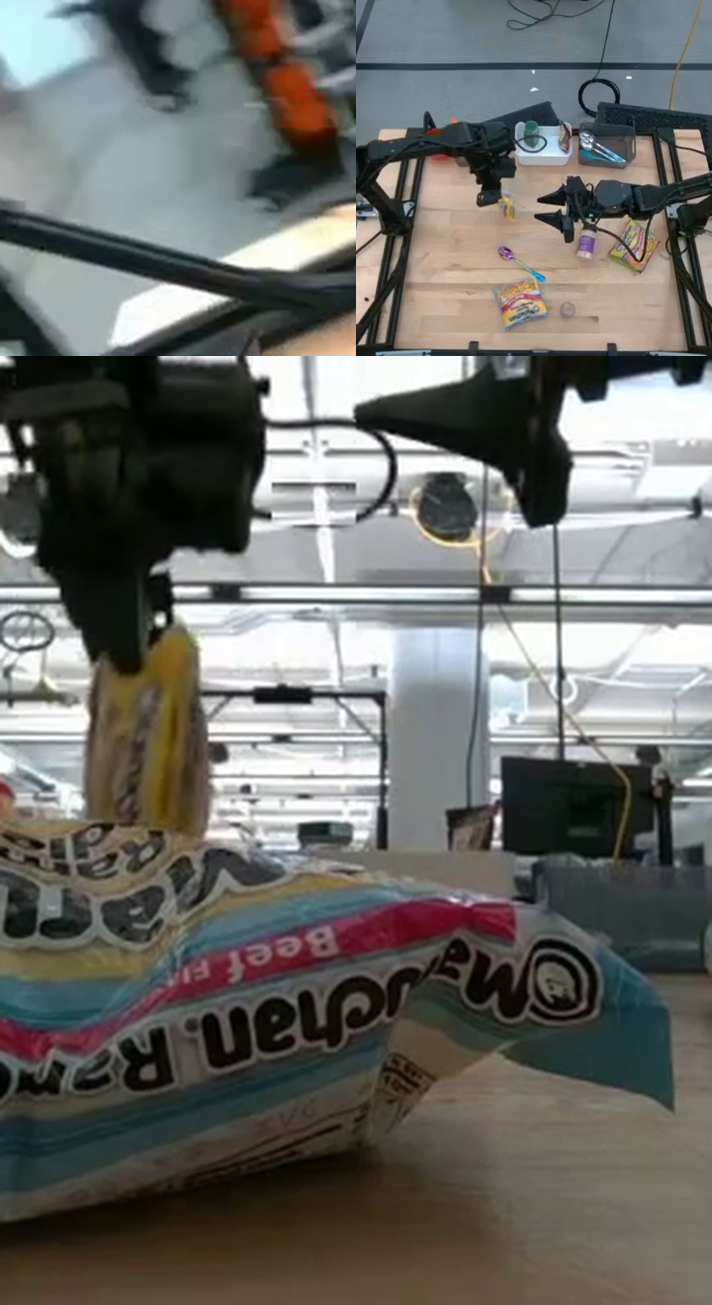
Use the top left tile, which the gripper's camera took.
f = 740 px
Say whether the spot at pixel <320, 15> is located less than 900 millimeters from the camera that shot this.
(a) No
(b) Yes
(a) No
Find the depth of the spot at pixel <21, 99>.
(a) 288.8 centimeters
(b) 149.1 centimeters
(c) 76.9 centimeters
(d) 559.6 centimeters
(d) 559.6 centimeters
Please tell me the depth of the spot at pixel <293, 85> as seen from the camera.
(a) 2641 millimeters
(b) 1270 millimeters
(a) 2641 millimeters
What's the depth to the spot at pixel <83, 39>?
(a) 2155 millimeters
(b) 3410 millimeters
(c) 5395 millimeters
(c) 5395 millimeters
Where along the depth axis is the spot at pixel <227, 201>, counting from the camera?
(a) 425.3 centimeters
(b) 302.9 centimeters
(b) 302.9 centimeters
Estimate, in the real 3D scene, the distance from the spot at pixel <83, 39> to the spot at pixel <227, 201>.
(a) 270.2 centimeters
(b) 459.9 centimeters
(a) 270.2 centimeters
